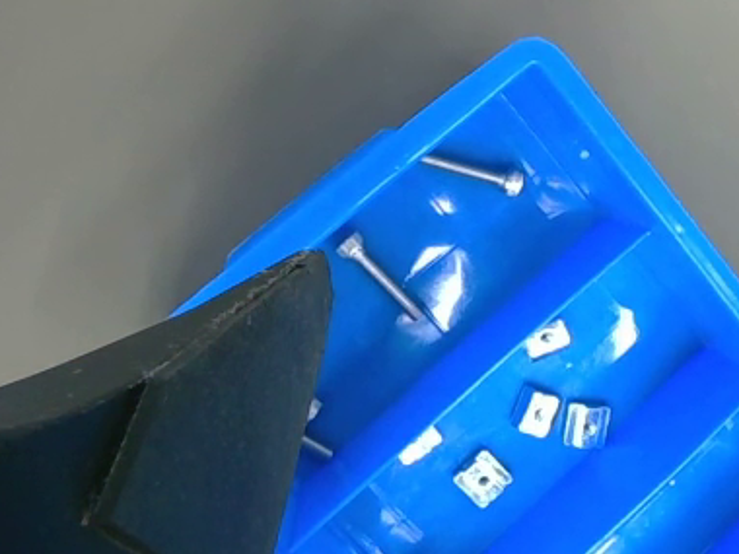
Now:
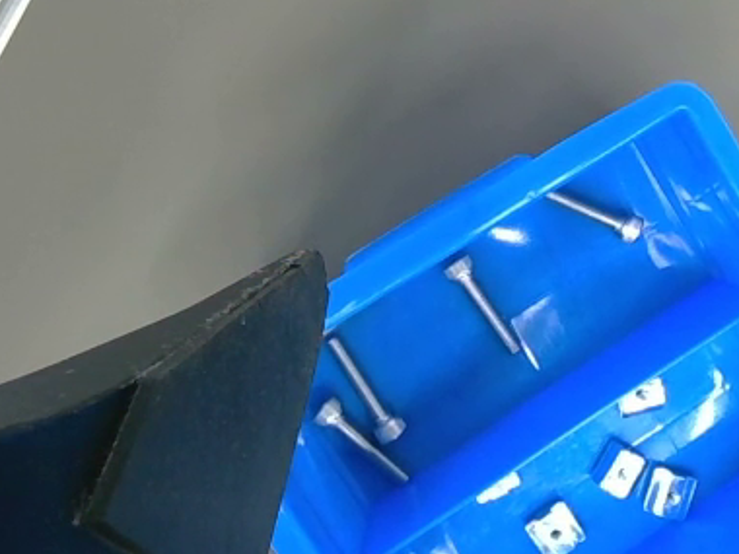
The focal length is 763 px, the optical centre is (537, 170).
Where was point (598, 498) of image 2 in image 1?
[519, 441]
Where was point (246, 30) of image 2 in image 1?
[93, 37]
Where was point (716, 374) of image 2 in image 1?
[617, 307]
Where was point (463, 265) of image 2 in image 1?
[354, 241]
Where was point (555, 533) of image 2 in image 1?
[482, 480]
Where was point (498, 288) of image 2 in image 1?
[392, 258]
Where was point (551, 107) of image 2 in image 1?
[420, 74]
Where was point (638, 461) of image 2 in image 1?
[553, 400]
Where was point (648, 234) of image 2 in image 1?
[533, 185]
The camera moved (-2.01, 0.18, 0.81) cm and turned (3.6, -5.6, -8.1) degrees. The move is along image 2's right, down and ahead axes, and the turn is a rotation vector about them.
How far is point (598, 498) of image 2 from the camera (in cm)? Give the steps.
In image 1: (519, 441)
Lens distortion: small
Without the rotation = (519, 441) rotated by (-3.6, 5.6, 8.1) degrees = (551, 496)
Shift in x = 551 − 598 = -47 px
Pixels from centre = 551 − 537 = 14 px
Depth = (focal length × move right − pixels from centre × move ahead) ÷ shift = (763 × (-2.01) − 14 × 0.81) ÷ (-47) = (-1533.63 − 11.34) ÷ (-47) = -1544.97 ÷ (-47) = 32.9 cm
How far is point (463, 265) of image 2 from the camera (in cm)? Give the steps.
In image 1: (354, 241)
Lens distortion: small
Without the rotation = (354, 241) rotated by (-3.6, 5.6, 8.1) degrees = (419, 267)
Shift in x = 419 − 463 = -44 px
Pixels from centre = 419 − 537 = -118 px
Depth = (focal length × move right − pixels from centre × move ahead) ÷ shift = (763 × (-2.01) − (-118) × 0.81) ÷ (-44) = (-1533.63 − (-95.58)) ÷ (-44) = -1438.05 ÷ (-44) = 32.7 cm
